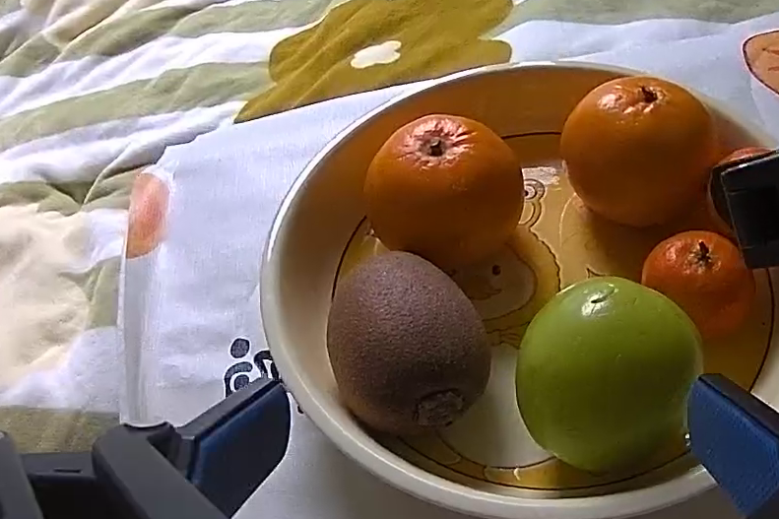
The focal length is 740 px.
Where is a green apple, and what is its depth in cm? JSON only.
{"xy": [612, 357], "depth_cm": 18.0}
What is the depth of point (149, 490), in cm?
7.9
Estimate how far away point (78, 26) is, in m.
0.805
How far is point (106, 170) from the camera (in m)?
0.635
